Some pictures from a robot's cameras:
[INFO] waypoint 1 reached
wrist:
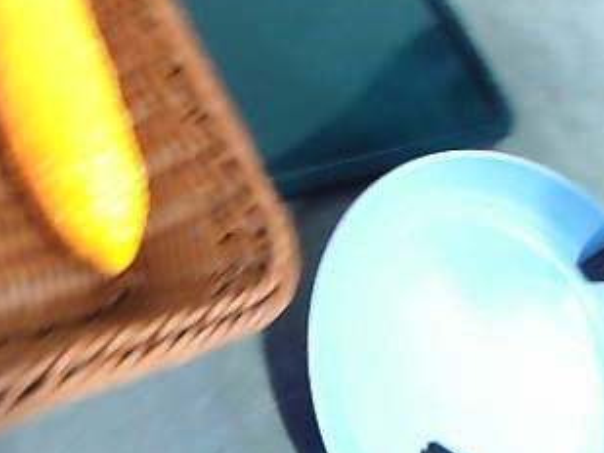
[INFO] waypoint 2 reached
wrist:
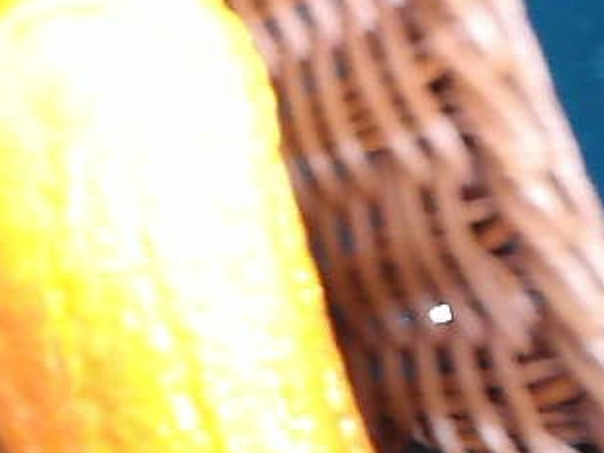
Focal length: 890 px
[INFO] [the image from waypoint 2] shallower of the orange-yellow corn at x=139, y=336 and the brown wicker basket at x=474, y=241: orange-yellow corn
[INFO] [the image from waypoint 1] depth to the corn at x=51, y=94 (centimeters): 31.3
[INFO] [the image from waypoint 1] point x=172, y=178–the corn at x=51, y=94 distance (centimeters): 5.6
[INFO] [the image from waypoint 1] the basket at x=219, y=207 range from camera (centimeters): 33.2
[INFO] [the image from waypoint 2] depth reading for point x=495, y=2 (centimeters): 11.8
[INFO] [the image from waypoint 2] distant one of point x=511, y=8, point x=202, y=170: point x=511, y=8
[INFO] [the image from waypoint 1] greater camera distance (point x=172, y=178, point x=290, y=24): point x=290, y=24
